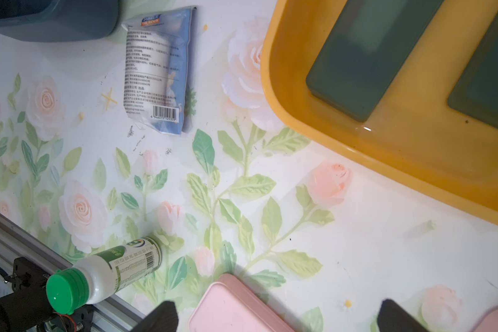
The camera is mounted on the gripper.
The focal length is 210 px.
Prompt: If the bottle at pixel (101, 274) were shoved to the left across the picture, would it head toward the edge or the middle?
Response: the edge

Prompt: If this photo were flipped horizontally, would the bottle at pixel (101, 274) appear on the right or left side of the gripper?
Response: right

